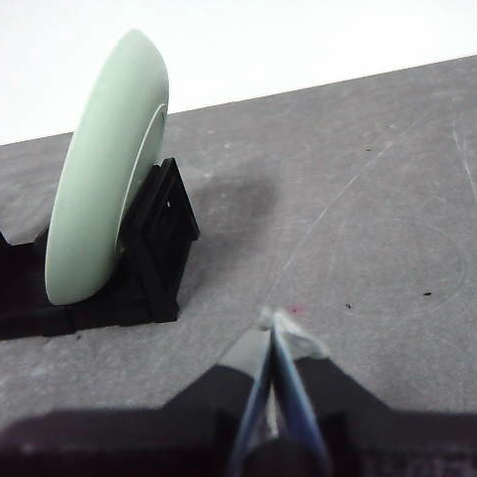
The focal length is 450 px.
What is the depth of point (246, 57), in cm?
71.4
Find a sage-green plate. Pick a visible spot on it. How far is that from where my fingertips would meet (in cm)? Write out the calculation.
Where the fingertips would meet: pixel (272, 323), depth ≈ 13.4 cm
Sage-green plate: pixel (116, 143), depth ≈ 24.6 cm
Ahead = object depth - fingertip depth = 24.6 - 13.4 = 11.2 cm
Right of the fingertips ≈ -8.6 cm
Down from the fingertips ≈ -7.7 cm
Distance = √(ahead² + right² + down²) = √(11.2² + (-8.6)² + (-7.7)²) = 16.1 cm
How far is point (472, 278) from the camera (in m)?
0.30
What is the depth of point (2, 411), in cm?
28.4
